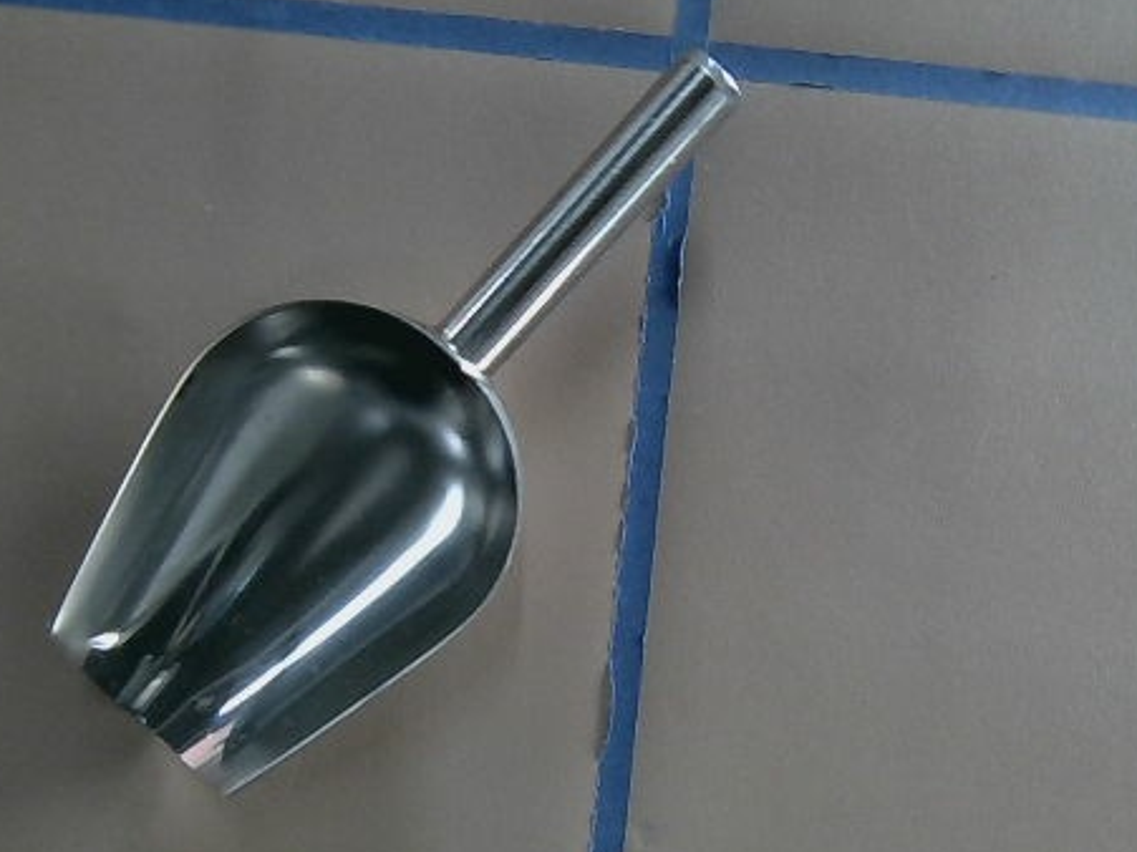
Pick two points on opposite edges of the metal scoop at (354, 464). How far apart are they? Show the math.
True size ≈ 23.2 cm
Edges: (137, 716), (707, 56)
Size in pixels = √((707 − 137)² + (716 − 56)²) = 872 px
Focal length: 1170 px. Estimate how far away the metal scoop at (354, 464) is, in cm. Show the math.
Depth = focal length × true size ÷ size in pixels = 1170 × 23.2 ÷ 872 = 31.1 cm
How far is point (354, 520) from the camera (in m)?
0.313
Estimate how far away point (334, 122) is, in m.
0.334
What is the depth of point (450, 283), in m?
0.338
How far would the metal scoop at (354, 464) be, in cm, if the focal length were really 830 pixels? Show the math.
Depth = focal length × true size ÷ size in pixels = 830 × 23.2 ÷ 872 = 22.1 cm
